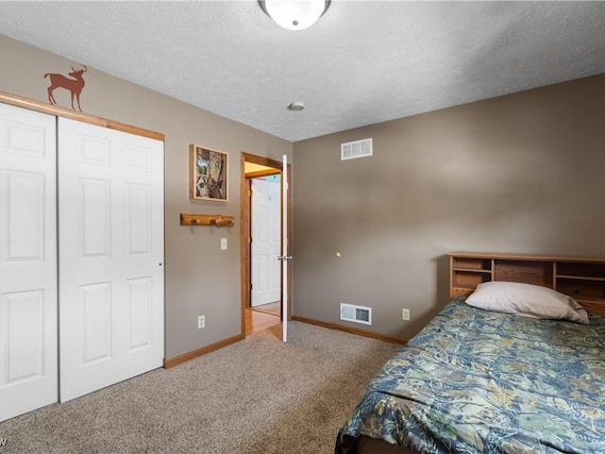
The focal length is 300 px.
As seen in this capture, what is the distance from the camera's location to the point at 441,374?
1.25m

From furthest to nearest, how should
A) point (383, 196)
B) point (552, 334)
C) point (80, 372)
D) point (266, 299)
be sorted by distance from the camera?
point (266, 299)
point (383, 196)
point (80, 372)
point (552, 334)

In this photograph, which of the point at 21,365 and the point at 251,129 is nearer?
the point at 21,365

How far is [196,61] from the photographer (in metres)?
2.07

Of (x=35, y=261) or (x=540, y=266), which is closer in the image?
(x=35, y=261)

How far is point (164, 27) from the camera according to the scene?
1.72m

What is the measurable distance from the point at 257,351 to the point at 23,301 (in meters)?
1.91

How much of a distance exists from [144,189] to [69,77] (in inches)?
35.5

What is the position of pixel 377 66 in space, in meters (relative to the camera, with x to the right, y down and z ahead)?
(0.53, -1.14, 2.17)

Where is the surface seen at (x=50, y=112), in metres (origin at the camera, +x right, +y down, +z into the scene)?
(-1.69, -0.77, 1.94)

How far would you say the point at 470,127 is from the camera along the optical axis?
2877mm

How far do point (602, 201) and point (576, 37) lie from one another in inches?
47.9

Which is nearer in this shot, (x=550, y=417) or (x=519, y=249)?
(x=550, y=417)

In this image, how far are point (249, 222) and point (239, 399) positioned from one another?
2930 millimetres

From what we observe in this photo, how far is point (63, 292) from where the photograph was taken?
201 centimetres

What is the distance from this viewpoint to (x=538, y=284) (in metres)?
2.52

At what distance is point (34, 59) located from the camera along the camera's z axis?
1877mm

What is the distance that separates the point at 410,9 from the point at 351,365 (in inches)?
103

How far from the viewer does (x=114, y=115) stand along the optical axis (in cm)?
227

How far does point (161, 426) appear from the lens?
181cm

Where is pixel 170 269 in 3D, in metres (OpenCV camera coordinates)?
(-1.18, 0.38, 2.64)

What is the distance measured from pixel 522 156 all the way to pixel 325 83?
1.78m

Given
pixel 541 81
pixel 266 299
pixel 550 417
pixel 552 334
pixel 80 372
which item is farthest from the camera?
pixel 266 299
